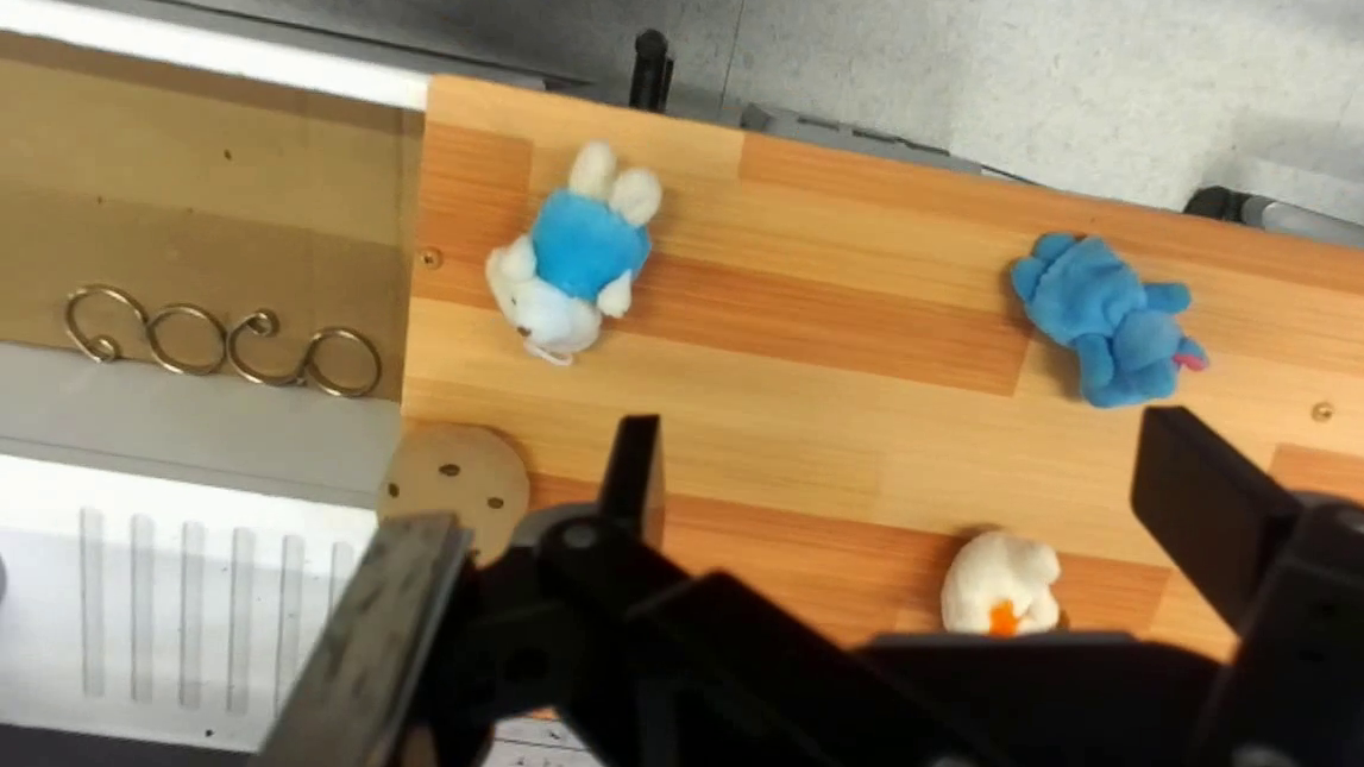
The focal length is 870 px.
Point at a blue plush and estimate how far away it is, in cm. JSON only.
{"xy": [1107, 318], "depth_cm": 30.4}
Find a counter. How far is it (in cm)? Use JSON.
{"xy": [833, 417], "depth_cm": 32.9}
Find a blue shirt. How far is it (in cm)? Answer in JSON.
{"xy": [583, 246], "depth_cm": 27.3}
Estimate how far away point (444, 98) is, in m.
0.29
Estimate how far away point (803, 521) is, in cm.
34.1
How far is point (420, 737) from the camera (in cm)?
8.3
